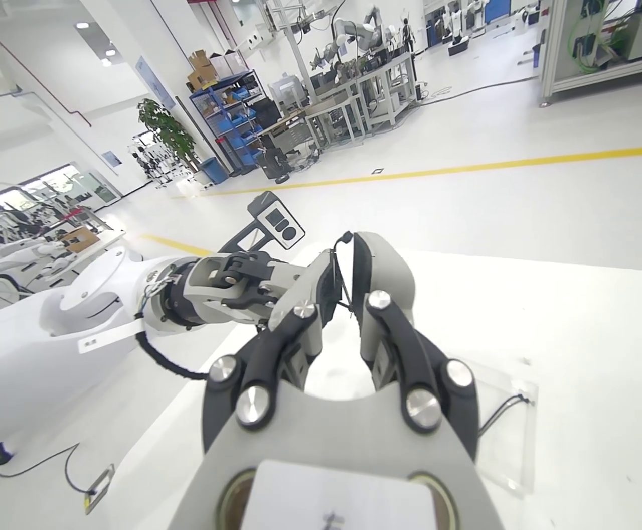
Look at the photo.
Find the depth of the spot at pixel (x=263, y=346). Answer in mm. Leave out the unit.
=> 73
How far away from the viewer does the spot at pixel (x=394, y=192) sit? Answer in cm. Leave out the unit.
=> 208.7
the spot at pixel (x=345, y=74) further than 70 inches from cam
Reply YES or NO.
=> YES.
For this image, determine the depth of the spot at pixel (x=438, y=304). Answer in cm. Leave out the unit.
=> 38.5
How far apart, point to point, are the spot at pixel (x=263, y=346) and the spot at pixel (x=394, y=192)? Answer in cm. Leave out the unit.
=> 215.4
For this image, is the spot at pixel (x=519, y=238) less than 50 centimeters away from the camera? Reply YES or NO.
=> NO.
